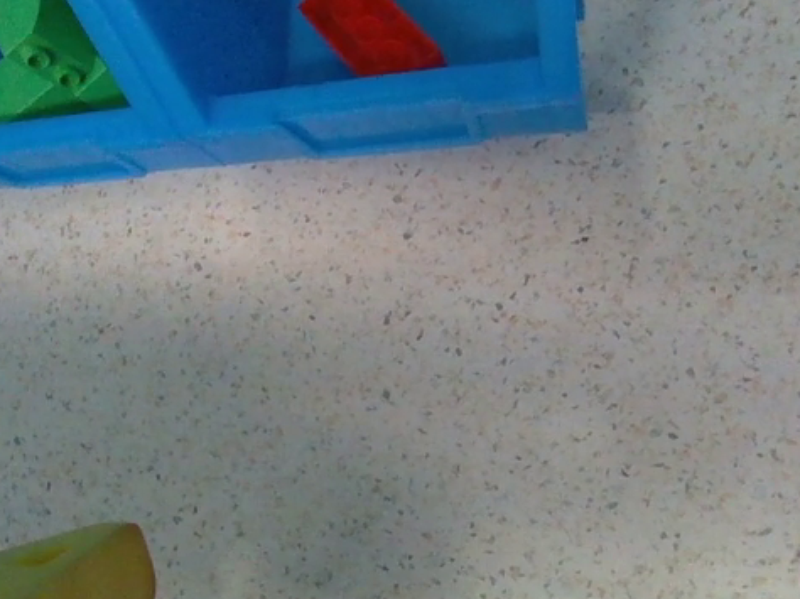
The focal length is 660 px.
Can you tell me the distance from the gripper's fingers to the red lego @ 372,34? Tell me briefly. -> Approximately 23.7 centimetres.
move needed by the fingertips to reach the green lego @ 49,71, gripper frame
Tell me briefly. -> The move is 18.2 centimetres to the left, 4.0 centimetres up and 22.9 centimetres forward.
